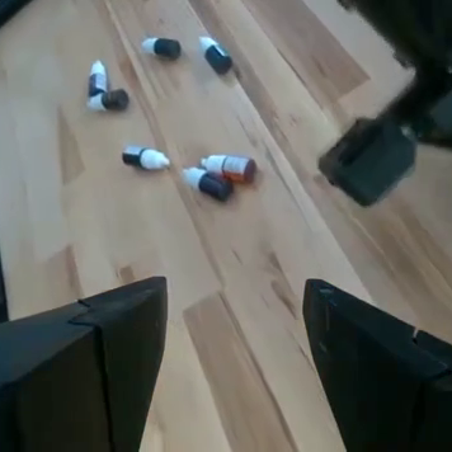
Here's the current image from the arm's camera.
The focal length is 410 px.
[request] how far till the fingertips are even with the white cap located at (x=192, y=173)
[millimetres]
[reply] 246 mm.
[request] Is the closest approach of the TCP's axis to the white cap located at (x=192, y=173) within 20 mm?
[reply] No.
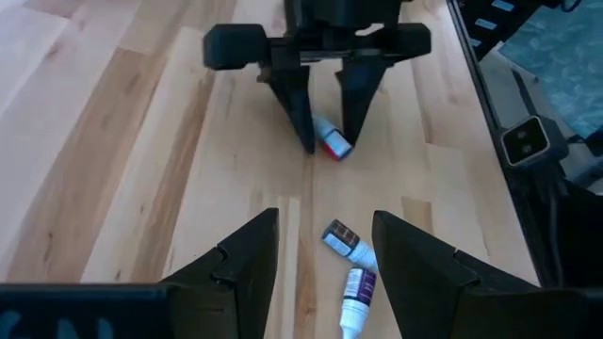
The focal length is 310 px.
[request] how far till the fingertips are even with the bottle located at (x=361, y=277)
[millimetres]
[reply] 81 mm.
